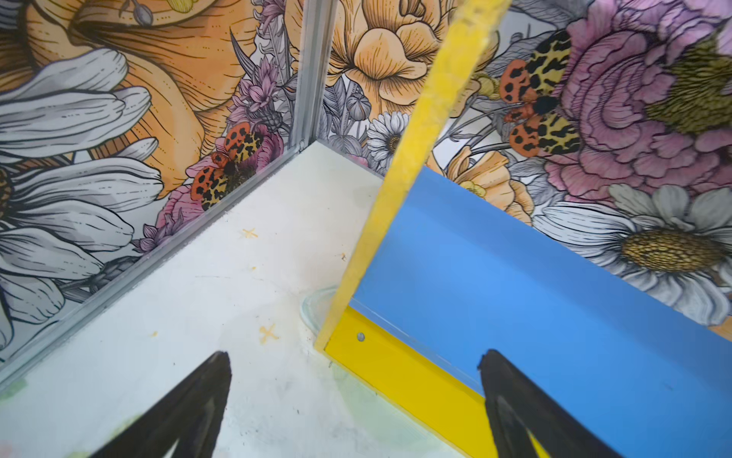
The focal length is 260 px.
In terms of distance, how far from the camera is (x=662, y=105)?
12.29 inches

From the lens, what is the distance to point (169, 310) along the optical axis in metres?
0.282

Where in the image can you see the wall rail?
(158,254)

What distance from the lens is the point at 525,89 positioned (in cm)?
36.4

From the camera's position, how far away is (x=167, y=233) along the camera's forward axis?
367 millimetres

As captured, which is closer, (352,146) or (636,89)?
(636,89)

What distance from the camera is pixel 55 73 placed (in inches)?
7.56

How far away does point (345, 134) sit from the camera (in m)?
0.539

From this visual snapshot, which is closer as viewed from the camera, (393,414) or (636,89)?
(393,414)

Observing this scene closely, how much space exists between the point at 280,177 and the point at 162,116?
0.606ft

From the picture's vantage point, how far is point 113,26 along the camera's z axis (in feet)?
0.684

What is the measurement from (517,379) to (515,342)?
15.4 centimetres

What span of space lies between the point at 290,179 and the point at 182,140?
0.547 ft

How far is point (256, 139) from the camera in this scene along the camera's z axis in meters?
0.446

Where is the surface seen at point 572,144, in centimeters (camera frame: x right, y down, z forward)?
(31.4, -10.3, 37.5)

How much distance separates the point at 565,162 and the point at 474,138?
0.444ft

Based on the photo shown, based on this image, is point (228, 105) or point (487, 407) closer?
point (487, 407)

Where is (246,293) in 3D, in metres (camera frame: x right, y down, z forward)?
(-0.135, 0.083, 0.315)
